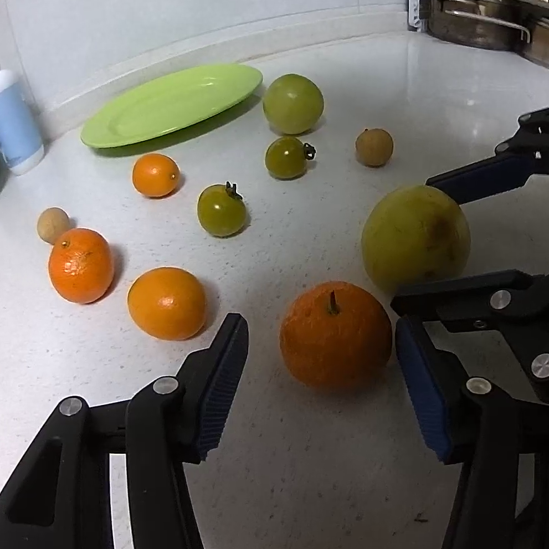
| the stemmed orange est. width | 1.5 inches. |
